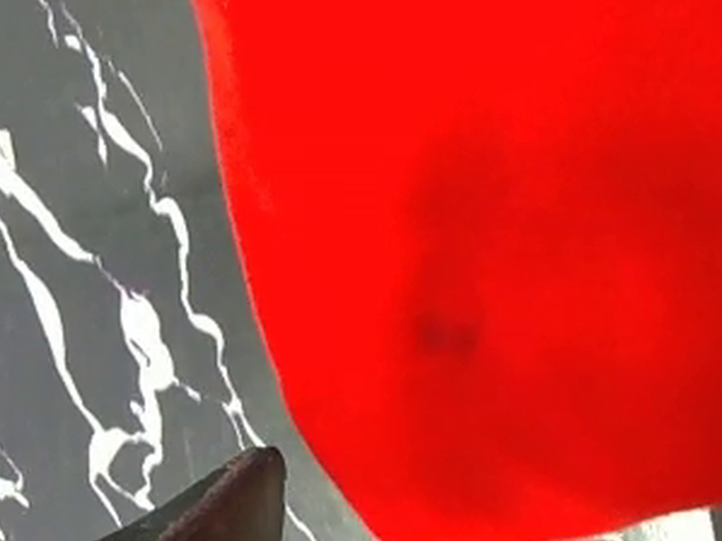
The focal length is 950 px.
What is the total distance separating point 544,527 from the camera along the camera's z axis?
156mm

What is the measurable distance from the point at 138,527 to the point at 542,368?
0.065m

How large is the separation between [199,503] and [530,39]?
3.00 inches

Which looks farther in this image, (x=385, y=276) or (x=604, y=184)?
(x=385, y=276)

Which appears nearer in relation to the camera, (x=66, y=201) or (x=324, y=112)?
(x=324, y=112)

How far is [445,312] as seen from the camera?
0.151 meters

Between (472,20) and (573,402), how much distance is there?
2.32 inches

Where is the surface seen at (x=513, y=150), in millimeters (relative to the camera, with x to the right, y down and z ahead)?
(22, -17, 138)

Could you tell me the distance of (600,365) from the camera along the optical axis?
0.462 feet

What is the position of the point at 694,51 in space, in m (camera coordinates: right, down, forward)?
(0.044, -0.029, 0.122)

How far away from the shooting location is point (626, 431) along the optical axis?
0.464 ft

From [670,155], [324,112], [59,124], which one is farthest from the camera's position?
[59,124]

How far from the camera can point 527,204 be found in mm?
140

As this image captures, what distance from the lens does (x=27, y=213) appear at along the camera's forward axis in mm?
213

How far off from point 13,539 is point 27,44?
5.06 inches

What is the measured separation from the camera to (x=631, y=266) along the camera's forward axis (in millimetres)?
134

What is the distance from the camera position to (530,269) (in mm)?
142

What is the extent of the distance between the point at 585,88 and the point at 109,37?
97 millimetres

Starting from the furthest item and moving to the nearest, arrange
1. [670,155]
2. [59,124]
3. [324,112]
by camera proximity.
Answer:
[59,124] → [324,112] → [670,155]

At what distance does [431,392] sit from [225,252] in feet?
0.174

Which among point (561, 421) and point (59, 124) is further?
point (59, 124)

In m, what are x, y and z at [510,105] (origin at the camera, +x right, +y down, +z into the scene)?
(0.022, -0.024, 0.137)

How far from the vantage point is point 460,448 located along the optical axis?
0.514ft
